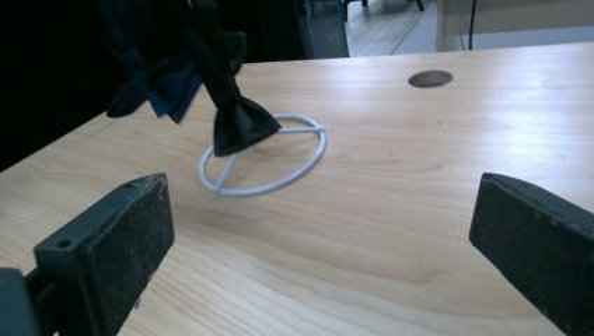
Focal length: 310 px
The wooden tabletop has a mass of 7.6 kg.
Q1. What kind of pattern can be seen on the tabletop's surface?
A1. The tabletop has a light wood-grain pattern.

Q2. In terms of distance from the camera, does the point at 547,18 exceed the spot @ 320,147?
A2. yes

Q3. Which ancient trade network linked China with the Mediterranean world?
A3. The Silk Road

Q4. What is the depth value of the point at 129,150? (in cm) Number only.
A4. 40.9

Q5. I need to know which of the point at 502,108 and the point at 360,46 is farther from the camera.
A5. point at 360,46

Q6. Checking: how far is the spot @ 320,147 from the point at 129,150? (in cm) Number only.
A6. 27.3

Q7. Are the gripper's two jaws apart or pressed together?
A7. The two jaws are apart.

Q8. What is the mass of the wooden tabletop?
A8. The wooden tabletop has a mass of 7.6 kg.

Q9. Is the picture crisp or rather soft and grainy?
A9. The picture is rather soft and grainy.

